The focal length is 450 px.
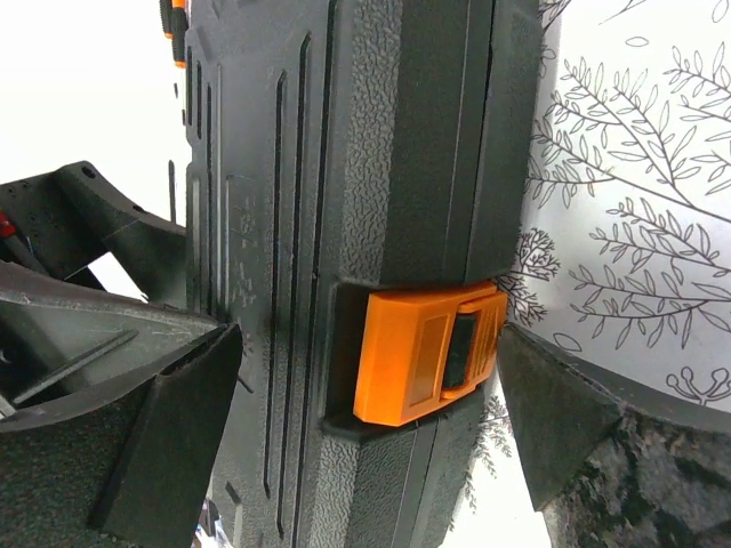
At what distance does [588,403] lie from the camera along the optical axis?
0.281 ft

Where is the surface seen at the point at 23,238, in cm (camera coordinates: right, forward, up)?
(-16.0, 20.4, 1.9)

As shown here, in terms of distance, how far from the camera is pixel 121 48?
0.597m

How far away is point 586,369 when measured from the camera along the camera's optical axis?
0.100 metres

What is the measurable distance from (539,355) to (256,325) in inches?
3.58

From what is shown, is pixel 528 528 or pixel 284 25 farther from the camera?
pixel 528 528

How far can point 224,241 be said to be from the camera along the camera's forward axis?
0.550 feet

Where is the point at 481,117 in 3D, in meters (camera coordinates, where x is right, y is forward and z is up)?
(0.029, 0.117, 0.043)

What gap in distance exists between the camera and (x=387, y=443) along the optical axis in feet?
0.409

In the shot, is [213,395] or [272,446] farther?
[272,446]

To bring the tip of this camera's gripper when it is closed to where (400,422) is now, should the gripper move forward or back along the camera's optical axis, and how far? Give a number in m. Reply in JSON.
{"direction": "back", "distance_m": 0.031}

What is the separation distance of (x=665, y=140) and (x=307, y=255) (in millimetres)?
96

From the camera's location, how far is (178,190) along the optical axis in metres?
0.435

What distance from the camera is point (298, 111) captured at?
119mm

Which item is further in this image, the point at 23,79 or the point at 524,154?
the point at 23,79

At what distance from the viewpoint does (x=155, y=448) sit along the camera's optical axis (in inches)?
3.56

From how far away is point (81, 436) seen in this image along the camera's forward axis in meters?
0.068

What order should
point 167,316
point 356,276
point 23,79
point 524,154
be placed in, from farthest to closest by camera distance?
point 23,79 > point 167,316 > point 524,154 > point 356,276

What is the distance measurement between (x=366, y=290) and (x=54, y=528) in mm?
75

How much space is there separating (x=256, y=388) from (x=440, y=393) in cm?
6.7

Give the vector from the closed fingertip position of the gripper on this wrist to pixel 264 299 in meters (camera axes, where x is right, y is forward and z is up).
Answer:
(-0.033, -0.005, 0.012)

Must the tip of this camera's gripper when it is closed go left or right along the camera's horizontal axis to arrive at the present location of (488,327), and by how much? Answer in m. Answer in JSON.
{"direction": "right", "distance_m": 0.037}

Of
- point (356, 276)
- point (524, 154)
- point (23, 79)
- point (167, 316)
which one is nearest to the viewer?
point (356, 276)

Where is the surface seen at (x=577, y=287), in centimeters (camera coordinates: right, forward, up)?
(6.2, 13.2, -0.2)

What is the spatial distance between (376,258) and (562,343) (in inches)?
2.73

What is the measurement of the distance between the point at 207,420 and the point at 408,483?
2.54 inches

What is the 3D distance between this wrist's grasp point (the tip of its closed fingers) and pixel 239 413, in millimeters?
64
